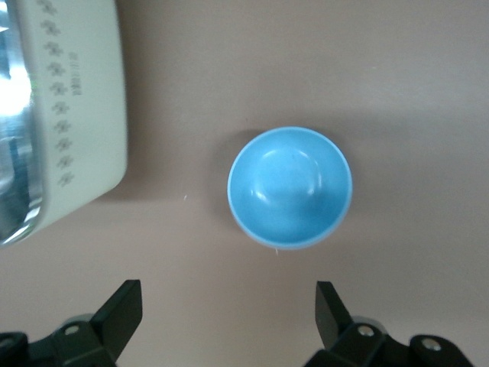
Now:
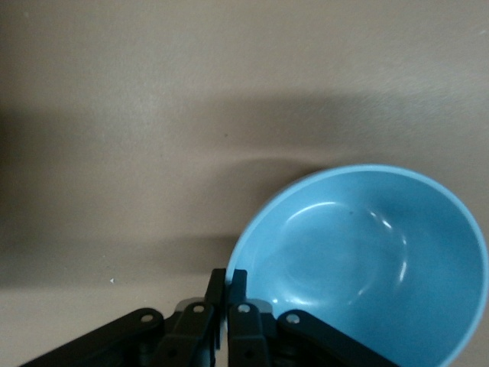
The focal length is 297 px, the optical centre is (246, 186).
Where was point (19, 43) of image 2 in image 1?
[149, 75]
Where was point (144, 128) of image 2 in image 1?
[206, 116]
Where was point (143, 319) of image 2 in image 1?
on the gripper
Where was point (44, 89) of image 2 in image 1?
[159, 97]
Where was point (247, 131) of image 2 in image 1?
[256, 117]
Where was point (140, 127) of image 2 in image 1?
[204, 115]
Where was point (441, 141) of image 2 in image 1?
[357, 122]
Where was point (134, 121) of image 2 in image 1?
[201, 112]
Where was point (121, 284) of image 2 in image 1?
[190, 198]
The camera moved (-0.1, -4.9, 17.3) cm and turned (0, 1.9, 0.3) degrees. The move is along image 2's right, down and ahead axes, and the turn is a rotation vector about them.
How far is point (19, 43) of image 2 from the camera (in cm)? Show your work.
Same point in image 1: (149, 75)
Lens distortion: small
Corrected for the turn = (149, 75) rotated by (0, -1.9, -0.3) degrees = (137, 74)
Parallax in x = 137 − 19 = 118 px
Pixels from centre = 137 − 246 = -109 px
Depth = (focal length × move right − pixels from centre × move ahead) ÷ parallax = (297 × (-0.1) − (-109) × 17.3) ÷ 118 = (-29.7 − (-1885.7)) ÷ 118 = 1856 ÷ 118 = 15.7 cm
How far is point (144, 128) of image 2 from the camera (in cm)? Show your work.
Same point in image 1: (206, 116)
Lens distortion: small
Corrected for the turn = (206, 116) rotated by (0, -1.9, -0.3) degrees = (196, 116)
Parallax in x = 196 − 144 = 52 px
Pixels from centre = 196 − 246 = -50 px
Depth = (focal length × move right − pixels from centre × move ahead) ÷ parallax = (297 × (-0.1) − (-50) × 17.3) ÷ 52 = (-29.7 − (-865)) ÷ 52 = 835.3 ÷ 52 = 16.1 cm
